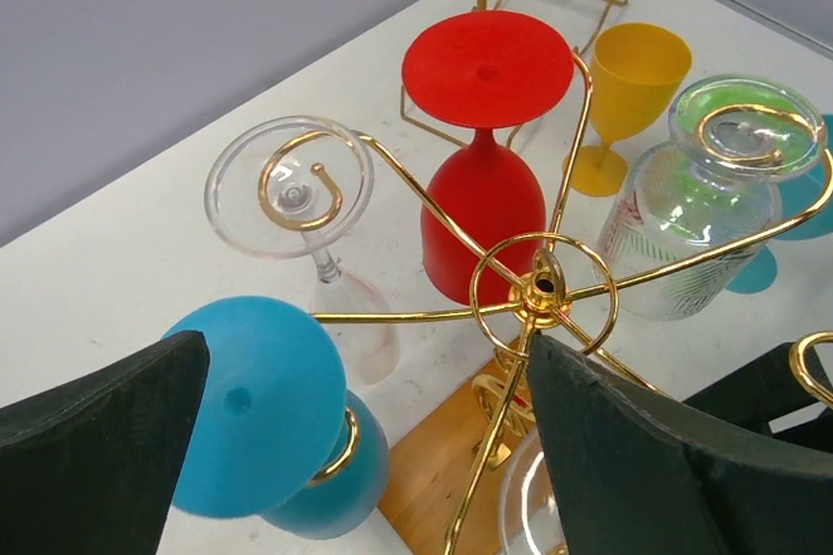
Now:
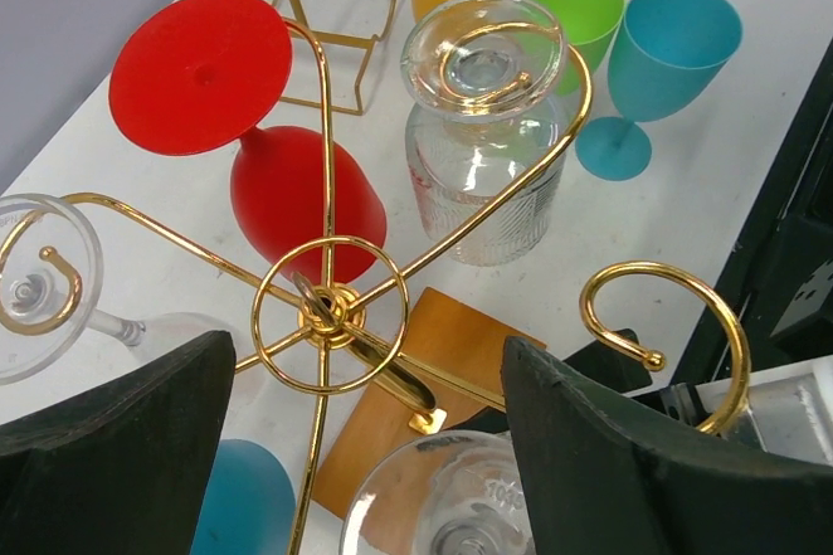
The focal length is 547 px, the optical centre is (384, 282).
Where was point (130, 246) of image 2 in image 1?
hidden
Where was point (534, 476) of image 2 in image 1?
on the gripper
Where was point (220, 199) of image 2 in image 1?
hidden
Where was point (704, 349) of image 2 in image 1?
hidden
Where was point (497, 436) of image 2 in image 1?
hidden
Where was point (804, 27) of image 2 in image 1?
out of view
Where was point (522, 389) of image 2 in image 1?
on the gripper
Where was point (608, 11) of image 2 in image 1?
hidden
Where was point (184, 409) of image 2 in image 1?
on the gripper
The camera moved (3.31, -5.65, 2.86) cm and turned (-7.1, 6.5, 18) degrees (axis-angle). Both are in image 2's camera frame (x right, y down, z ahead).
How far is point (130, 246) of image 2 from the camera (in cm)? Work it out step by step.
In image 1: hidden, so can't triangulate
Depth ≈ 57.3 cm
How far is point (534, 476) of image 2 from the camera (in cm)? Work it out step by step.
In image 1: it moves with the camera, so can't triangulate
Depth ≈ 11.6 cm
